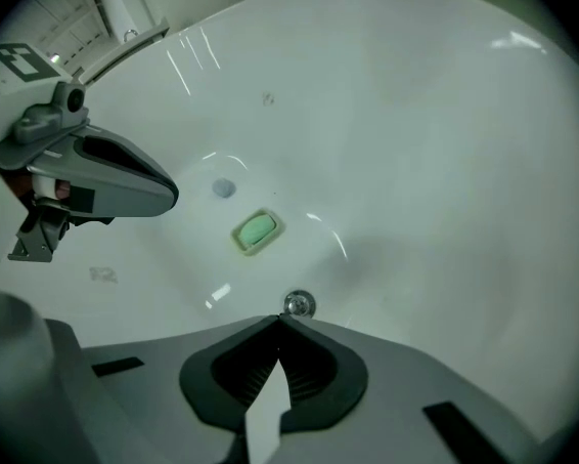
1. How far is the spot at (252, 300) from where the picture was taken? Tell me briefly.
Roughly 36.5 centimeters.
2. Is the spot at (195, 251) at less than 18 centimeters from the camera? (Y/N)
N
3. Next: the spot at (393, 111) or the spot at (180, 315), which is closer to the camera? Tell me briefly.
The spot at (393, 111) is in front.
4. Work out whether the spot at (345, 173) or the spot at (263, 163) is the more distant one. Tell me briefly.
Looks like the spot at (263, 163).
